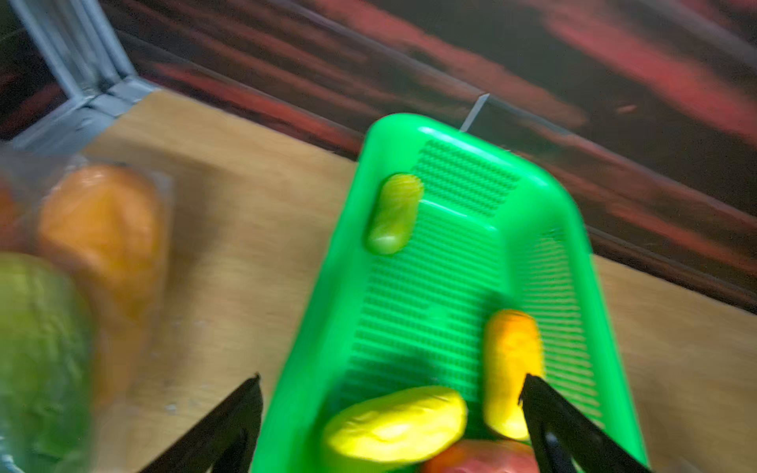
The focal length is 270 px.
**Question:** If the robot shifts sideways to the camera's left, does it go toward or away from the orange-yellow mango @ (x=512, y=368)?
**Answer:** away from

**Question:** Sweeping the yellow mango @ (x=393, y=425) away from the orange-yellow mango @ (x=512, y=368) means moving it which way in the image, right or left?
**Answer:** left

